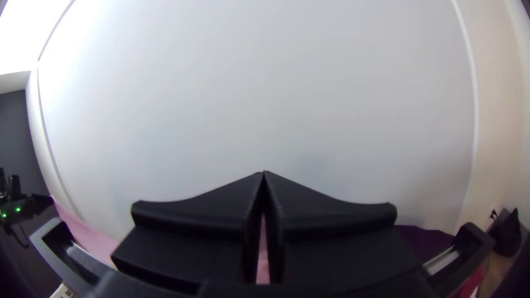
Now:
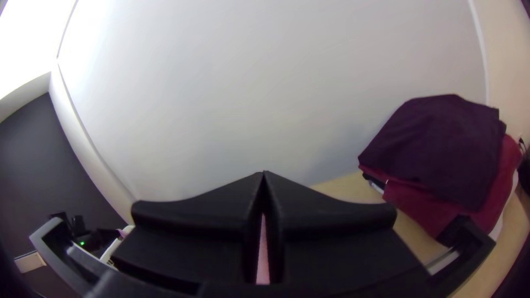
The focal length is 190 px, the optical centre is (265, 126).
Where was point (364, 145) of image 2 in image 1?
hidden
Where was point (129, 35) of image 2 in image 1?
[105, 85]
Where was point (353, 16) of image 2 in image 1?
[360, 138]
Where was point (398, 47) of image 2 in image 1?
[395, 168]
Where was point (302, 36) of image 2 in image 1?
[299, 154]
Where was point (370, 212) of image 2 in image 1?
on the gripper
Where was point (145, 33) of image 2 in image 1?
[121, 93]
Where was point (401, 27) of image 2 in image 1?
[404, 148]
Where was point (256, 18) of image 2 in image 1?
[252, 123]
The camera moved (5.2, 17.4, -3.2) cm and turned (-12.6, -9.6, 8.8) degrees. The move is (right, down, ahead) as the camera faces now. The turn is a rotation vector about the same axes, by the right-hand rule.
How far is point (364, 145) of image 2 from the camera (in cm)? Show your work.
Same point in image 1: hidden, so can't triangulate
Depth by eye ~ 49.4 cm
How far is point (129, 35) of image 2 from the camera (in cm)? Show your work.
Same point in image 1: (105, 85)
Lens distortion: too large to triangulate
Depth by eye ~ 48.1 cm
